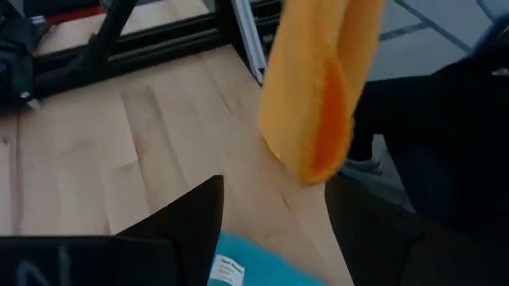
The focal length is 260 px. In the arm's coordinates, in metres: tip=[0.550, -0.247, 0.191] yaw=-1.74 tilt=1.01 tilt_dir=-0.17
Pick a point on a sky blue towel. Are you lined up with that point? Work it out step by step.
Sky blue towel: at (267, 271)
Spot straight below the gripper: (268, 276)
Error right in the picture ≈ -0.001 m
Error up in the picture ≈ 0.004 m
Picture right, in the arm's axes = (cos(yaw), sin(yaw)) = (cos(-1.74), sin(-1.74)) = (-0.168, -0.986)
Picture up, in the arm's axes = (-sin(yaw), cos(yaw)) = (0.986, -0.168)
Move = error right × picture right + error up × picture up = -0.001 × (-0.168, -0.986) + 0.004 × (0.986, -0.168) = (0.004, 0.000) m
Goal = tip + move = (0.550, -0.247) + (0.004, 0.000) = (0.554, -0.247) m
Distance to move = √(0.004² + 0.000²) = 0.004 m
Lined up (within 0.02 m)? 0.004 < 0.02, so yes
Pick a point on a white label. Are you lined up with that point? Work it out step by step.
White label: at (227, 272)
Spot straight below the gripper: (268, 276)
Error right in the picture ≈ -0.038 m
Error up in the picture ≈ 0.000 m
Picture right, in the arm's axes = (cos(yaw), sin(yaw)) = (cos(-1.74), sin(-1.74)) = (-0.168, -0.986)
Picture up, in the arm's axes = (-sin(yaw), cos(yaw)) = (0.986, -0.168)
Move = error right × picture right + error up × picture up = -0.038 × (-0.168, -0.986) + 0.000 × (0.986, -0.168) = (0.006, 0.037) m
Goal = tip + move = (0.550, -0.247) + (0.006, 0.037) = (0.556, -0.210) m
Distance to move = √(0.006² + 0.037²) = 0.037 m
Lined up (within 0.02 m)? 0.037 ≥ 0.02, so no
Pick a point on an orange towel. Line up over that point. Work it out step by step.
Orange towel: at (326, 42)
Spot straight below the gripper: (268, 276)
Error right in the picture ≈ 0.014 m
Error up in the picture ≈ 0.027 m
Picture right, in the arm's axes = (cos(yaw), sin(yaw)) = (cos(-1.74), sin(-1.74)) = (-0.168, -0.986)
Picture up, in the arm's axes = (-sin(yaw), cos(yaw)) = (0.986, -0.168)
Move = error right × picture right + error up × picture up = 0.014 × (-0.168, -0.986) + 0.027 × (0.986, -0.168) = (0.024, -0.018) m
Goal = tip + move = (0.550, -0.247) + (0.024, -0.018) = (0.574, -0.265) m
Distance to move = √(0.024² + (-0.018)²) = 0.030 m
Already lined up (within 0.02 m)? 0.030 ≥ 0.02, so no
